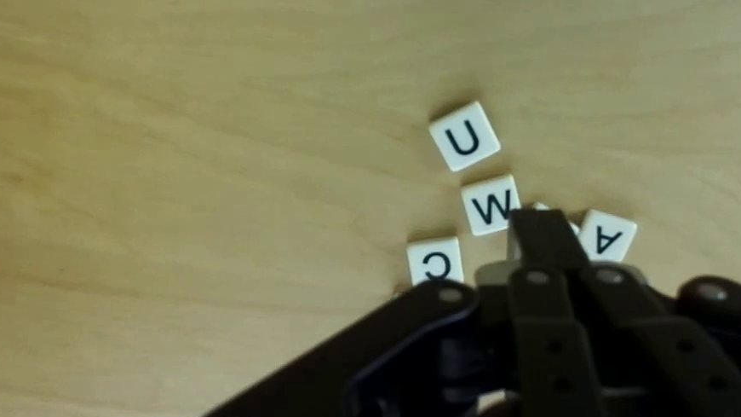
Find the distance between the tile near (463, 135) and the camera. A rough figure will do.
21 cm.

How wide does the tile near (463, 135) measure? A rough figure will do.
2 cm.

